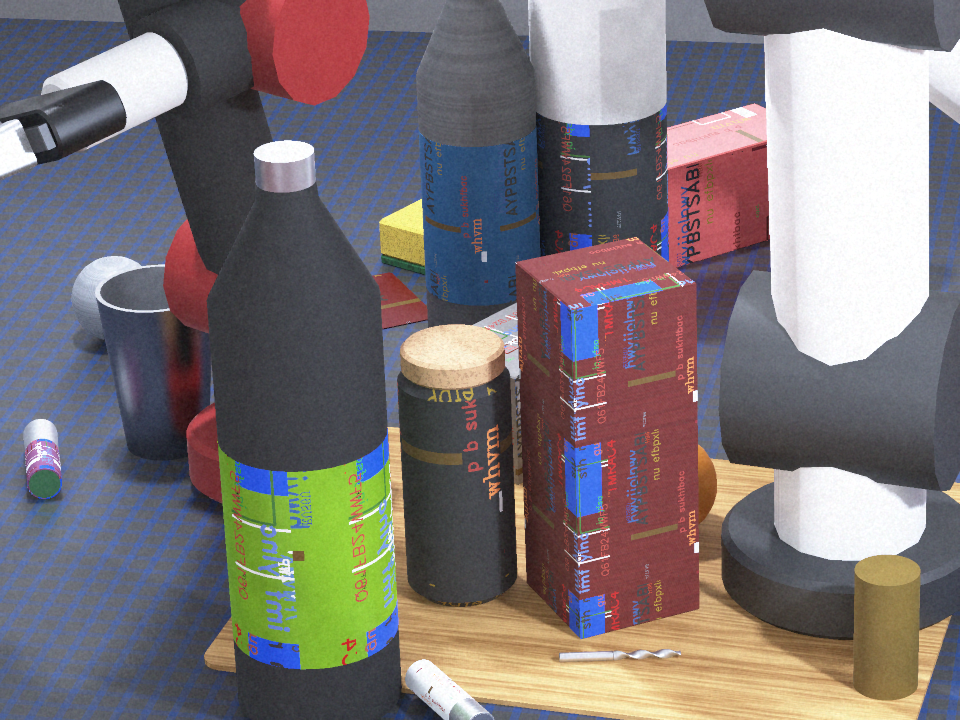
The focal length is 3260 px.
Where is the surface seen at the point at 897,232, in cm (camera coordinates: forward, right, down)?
(170.0, 21.8, -6.7)

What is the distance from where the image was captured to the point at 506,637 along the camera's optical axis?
179.5cm

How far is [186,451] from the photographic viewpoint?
2.016 m

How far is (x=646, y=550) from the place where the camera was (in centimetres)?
178.5

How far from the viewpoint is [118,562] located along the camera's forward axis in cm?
189.7

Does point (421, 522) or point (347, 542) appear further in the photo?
point (421, 522)

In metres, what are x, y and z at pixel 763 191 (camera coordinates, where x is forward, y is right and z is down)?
(2.276, 0.198, -0.118)

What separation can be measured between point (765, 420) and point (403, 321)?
19.08 inches

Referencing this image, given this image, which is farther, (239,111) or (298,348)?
(239,111)

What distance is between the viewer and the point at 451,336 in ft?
5.896

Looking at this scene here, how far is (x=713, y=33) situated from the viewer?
2.672 metres

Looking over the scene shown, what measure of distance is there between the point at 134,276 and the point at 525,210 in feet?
0.851

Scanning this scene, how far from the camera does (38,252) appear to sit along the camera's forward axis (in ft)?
7.623

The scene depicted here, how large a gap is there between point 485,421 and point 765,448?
0.502ft

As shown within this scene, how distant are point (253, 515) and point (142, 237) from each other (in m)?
0.710

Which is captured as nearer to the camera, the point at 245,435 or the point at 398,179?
the point at 245,435

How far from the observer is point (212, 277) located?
1.904m
